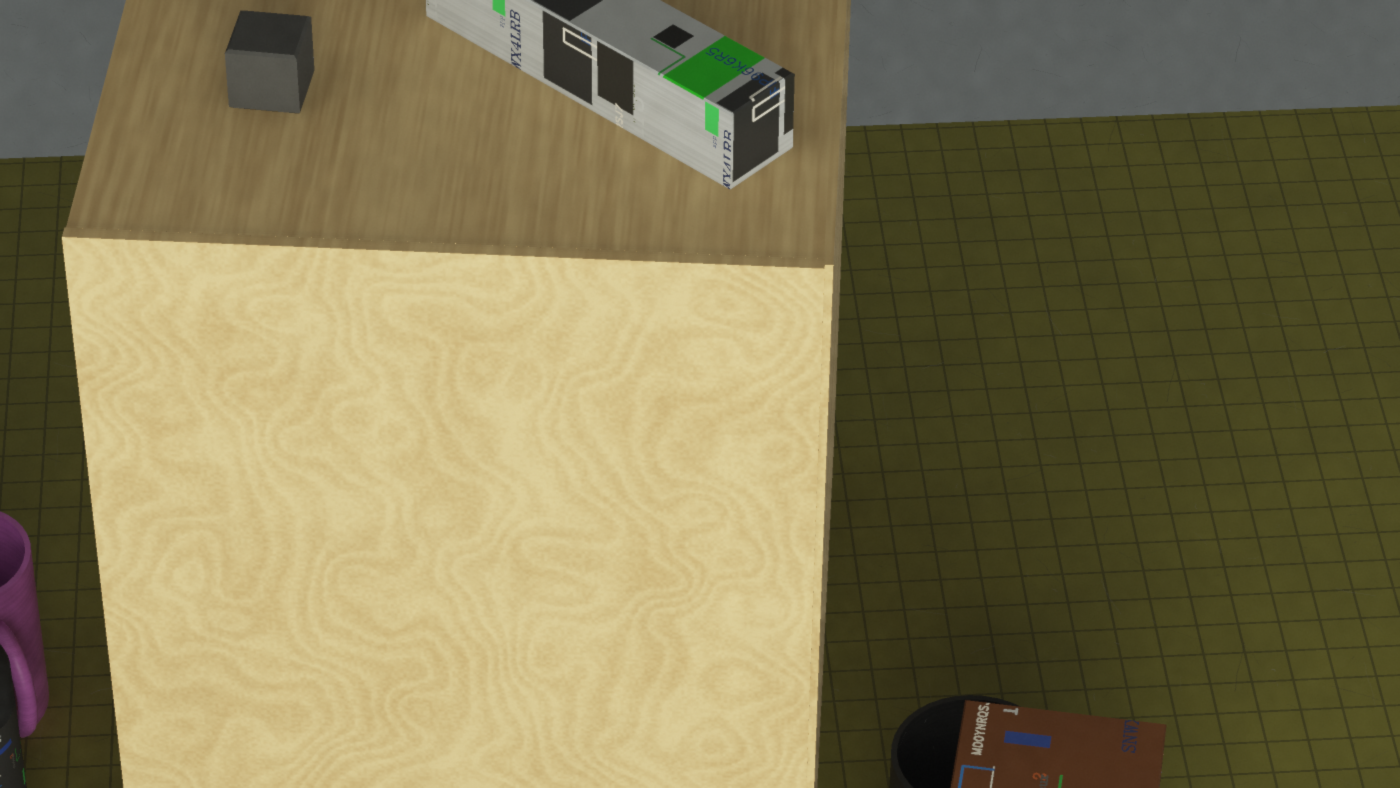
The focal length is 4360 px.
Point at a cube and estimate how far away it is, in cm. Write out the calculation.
Position in the image: (269, 61)
Edges: (265, 110), (274, 13)
Apparent size = √((274 − 265)² + (110 − 13)²) = 97 px
True size ≈ 4.2 cm
Depth = focal length × true size / apparent size = 4360 × 4.2 / 97 = 188.8 cm
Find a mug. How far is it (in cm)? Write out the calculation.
Position in the image: (22, 625)
Edges: (5, 514), (32, 732)
Apparent size = √((32 − 5)² + (732 − 514)²) = 220 px
True size ≈ 11.6 cm
Depth = focal length × true size / apparent size = 4360 × 11.6 / 220 = 229.9 cm
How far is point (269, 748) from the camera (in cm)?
200.1
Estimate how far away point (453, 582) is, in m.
1.925
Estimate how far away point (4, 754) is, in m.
2.162
